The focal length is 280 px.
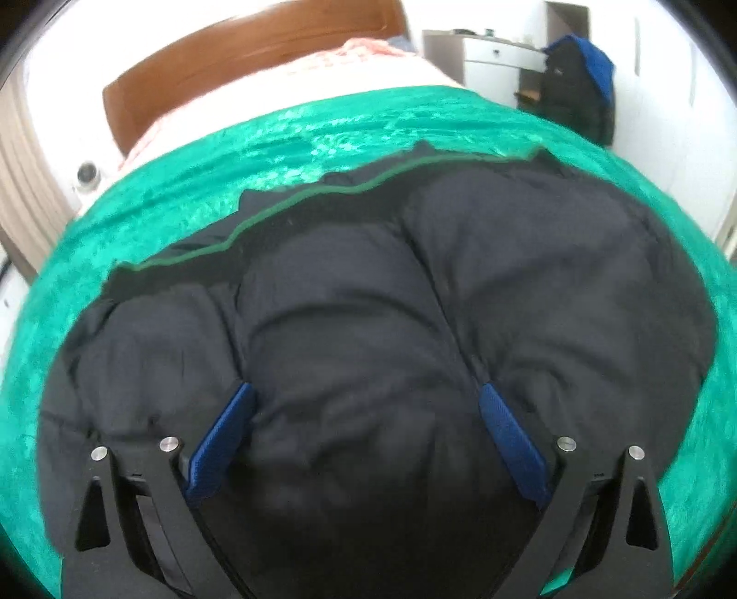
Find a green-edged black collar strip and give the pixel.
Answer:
(286, 208)

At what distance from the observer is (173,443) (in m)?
0.062

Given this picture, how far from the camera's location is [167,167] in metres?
0.496

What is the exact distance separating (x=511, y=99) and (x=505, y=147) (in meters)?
1.370

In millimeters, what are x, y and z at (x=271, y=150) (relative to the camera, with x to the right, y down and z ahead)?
(-156, -260, 402)

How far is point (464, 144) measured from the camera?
35.0cm

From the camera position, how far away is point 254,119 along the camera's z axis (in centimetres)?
64.9

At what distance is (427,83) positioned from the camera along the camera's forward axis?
30.76 inches

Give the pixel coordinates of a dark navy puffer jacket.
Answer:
[507,277]

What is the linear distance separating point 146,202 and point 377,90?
28.08 inches

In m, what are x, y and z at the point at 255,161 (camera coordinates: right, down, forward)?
(-0.173, -0.230, 0.380)

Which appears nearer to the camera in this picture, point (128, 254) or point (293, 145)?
point (128, 254)

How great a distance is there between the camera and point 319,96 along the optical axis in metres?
0.767

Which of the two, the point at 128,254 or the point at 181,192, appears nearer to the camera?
the point at 128,254

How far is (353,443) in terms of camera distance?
0.086m

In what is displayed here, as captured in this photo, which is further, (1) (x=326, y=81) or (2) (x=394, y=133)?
(1) (x=326, y=81)

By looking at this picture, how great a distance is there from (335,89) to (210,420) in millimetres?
1101

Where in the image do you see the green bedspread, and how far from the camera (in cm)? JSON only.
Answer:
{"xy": [323, 152], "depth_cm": 36.9}

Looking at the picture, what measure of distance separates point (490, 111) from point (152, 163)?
87.0 cm

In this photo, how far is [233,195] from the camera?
1.056 feet
